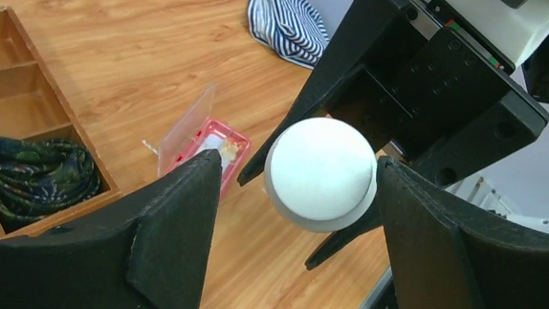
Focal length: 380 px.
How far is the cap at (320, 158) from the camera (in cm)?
15.1
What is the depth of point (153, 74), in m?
0.503
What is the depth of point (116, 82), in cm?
46.9
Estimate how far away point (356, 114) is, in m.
0.225
